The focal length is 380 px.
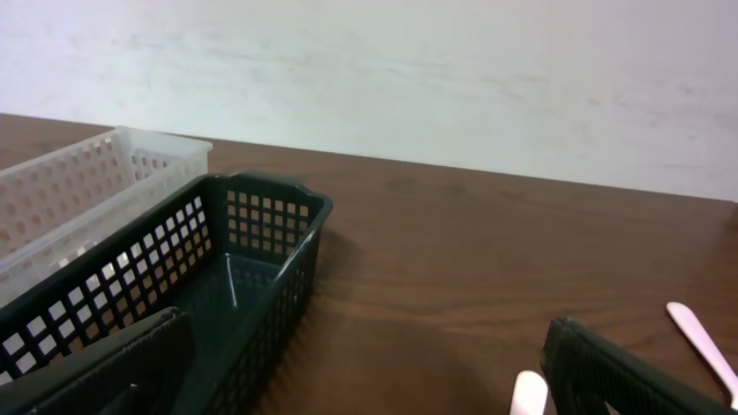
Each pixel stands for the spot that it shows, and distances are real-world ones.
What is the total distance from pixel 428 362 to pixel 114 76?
24.85 inches

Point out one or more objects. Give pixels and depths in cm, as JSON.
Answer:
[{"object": "white basket", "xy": [82, 183], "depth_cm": 36.8}, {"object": "black basket", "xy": [232, 265], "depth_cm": 36.0}]

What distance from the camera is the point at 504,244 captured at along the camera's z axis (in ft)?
1.440

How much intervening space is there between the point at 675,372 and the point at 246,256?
386 mm

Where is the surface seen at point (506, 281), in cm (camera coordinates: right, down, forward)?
(14.5, 7.8, 38.2)

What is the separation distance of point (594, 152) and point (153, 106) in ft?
2.312

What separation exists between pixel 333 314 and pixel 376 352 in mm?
52

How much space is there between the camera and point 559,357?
0.088 meters

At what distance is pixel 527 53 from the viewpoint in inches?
20.05

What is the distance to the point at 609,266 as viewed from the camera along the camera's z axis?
41.9 cm

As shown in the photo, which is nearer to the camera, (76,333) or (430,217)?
(76,333)

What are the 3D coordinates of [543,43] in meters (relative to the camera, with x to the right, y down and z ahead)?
(0.240, -0.219, 0.501)

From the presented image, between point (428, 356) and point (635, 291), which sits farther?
point (635, 291)

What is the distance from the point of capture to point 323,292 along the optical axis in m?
0.349

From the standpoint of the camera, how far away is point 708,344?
0.329 metres

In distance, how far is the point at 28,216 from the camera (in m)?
0.323

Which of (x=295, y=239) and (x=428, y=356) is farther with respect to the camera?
(x=295, y=239)

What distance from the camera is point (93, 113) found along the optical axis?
2.062 feet
